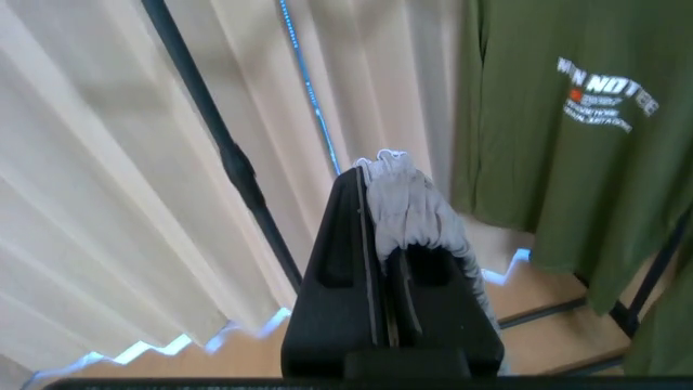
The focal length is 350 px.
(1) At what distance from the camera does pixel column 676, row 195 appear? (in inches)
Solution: 17.7
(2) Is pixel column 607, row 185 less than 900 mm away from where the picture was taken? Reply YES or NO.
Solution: YES.
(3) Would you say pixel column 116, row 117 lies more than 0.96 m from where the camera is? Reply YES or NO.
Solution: NO.
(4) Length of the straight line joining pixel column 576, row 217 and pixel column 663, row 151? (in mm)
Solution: 172
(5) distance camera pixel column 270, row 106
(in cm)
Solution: 56.3
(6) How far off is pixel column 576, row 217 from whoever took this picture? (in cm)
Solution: 55.9
